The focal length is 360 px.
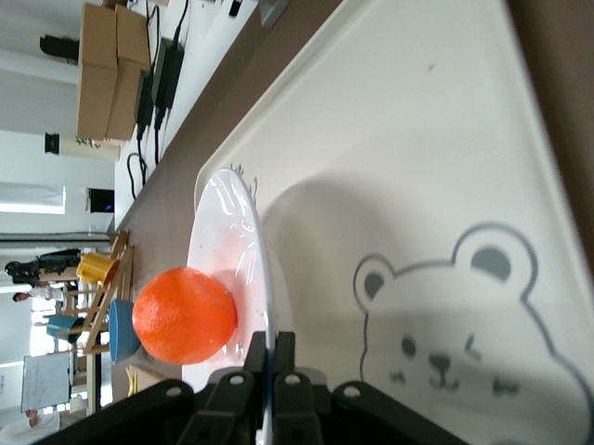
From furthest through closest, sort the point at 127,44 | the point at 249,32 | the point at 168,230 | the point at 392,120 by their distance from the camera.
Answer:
the point at 127,44, the point at 168,230, the point at 249,32, the point at 392,120

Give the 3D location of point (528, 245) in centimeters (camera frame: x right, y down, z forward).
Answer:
(8.7, 0.8, 13.5)

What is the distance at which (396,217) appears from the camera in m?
0.189

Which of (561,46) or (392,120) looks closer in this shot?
(561,46)

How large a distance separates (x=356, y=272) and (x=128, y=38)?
781 millimetres

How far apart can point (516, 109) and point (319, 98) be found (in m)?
0.136

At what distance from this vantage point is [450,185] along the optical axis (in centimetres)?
16.4

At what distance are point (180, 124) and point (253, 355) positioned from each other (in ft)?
1.582

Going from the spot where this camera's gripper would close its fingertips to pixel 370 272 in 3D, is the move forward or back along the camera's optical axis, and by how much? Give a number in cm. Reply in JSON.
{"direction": "forward", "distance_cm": 3.8}

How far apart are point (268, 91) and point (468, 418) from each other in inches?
10.04

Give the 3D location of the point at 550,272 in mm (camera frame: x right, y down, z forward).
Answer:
(90, 17, 127)

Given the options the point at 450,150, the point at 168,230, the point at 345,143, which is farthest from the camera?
the point at 168,230

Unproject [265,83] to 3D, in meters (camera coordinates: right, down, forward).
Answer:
(-0.030, -0.124, 0.318)

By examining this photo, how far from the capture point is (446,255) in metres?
0.164

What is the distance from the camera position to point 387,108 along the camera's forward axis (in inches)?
7.75

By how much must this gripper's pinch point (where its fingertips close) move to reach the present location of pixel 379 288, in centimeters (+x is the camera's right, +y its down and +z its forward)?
(5.4, -2.4, 3.2)

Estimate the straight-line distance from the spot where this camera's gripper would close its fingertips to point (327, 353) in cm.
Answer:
7.7

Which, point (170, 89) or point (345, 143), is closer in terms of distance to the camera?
point (345, 143)

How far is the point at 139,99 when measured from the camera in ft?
2.325

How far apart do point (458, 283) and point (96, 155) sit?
1134mm

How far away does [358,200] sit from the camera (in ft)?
0.697

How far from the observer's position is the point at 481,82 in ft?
0.501

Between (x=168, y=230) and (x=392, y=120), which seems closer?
(x=392, y=120)

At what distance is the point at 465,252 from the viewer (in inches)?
6.16

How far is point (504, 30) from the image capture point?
0.472 ft

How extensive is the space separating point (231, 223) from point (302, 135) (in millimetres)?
82

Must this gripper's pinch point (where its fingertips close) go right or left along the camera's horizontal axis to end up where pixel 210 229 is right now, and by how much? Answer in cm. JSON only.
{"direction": "left", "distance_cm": 5.6}
